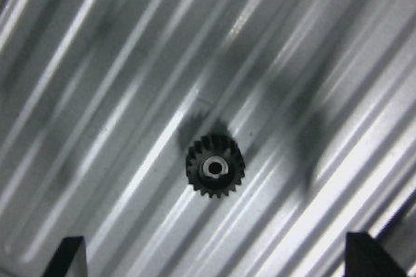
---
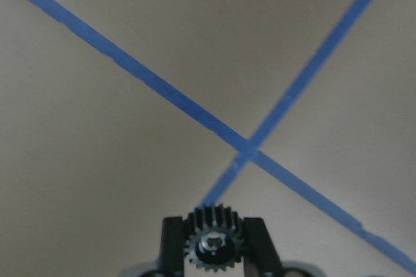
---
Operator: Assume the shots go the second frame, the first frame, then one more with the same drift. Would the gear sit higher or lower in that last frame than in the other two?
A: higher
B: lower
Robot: A
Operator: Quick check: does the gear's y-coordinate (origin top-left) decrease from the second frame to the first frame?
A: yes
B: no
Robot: A
